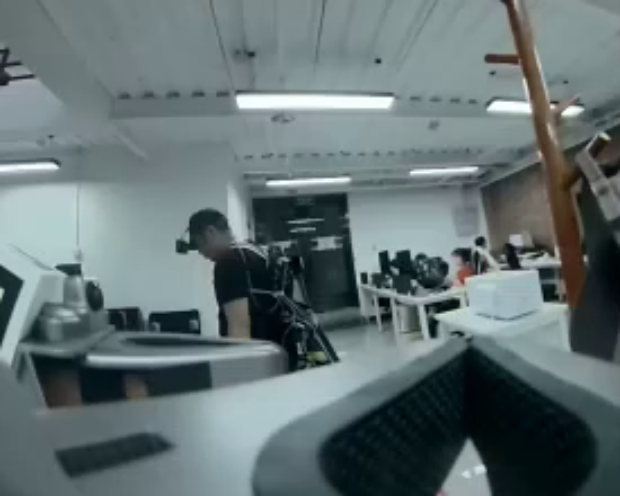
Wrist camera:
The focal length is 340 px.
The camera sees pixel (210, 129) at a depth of 13.1 feet.
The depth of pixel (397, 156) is 15.4 feet.
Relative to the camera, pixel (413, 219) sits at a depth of 16.9 feet.
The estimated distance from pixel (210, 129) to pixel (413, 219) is 10.1 feet.
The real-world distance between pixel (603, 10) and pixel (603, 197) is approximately 7.7 feet.
